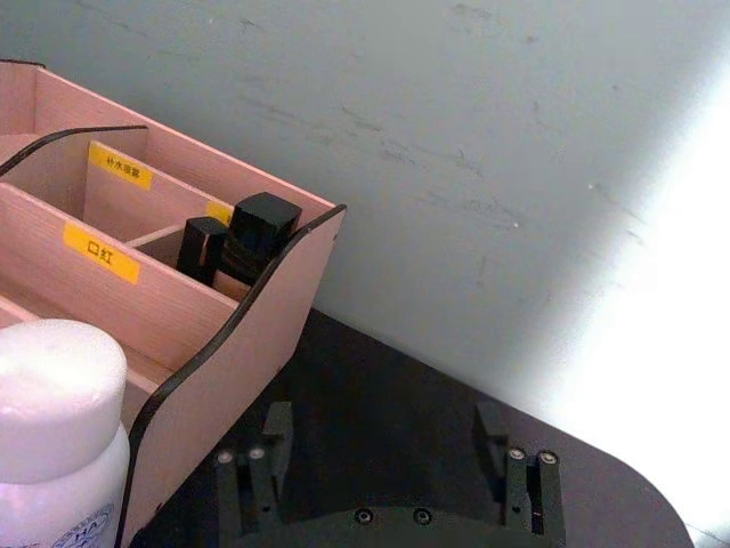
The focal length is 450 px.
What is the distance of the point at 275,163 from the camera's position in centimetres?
42.2

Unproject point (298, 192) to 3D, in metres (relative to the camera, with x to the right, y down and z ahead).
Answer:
(-0.045, -0.058, 0.317)

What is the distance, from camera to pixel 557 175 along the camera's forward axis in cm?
35.8

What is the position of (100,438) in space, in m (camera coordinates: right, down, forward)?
(-0.069, 0.043, 0.117)

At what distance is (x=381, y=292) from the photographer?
43.7 cm

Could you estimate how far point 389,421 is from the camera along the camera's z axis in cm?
34.6

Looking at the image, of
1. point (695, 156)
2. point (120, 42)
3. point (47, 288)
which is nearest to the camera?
point (47, 288)

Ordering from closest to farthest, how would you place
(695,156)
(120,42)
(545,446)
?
(695,156), (545,446), (120,42)

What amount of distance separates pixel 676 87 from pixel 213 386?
0.36 metres

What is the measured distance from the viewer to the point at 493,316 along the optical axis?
41.4cm

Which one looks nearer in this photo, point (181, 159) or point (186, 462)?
point (186, 462)

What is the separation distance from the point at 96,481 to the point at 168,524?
131 millimetres

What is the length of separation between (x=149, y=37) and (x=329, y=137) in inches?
7.65

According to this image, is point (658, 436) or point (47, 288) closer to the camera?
point (47, 288)

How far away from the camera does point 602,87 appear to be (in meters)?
0.33

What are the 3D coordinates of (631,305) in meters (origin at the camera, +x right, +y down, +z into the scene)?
(0.227, 0.026, 0.376)

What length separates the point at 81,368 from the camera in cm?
11.2

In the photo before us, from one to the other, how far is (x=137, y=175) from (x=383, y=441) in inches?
9.81

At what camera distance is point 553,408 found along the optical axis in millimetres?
428

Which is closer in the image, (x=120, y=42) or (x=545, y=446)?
(x=545, y=446)

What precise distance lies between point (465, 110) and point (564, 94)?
0.07m

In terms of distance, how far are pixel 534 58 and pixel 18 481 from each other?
0.38 metres

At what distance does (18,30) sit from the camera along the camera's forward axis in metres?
0.45
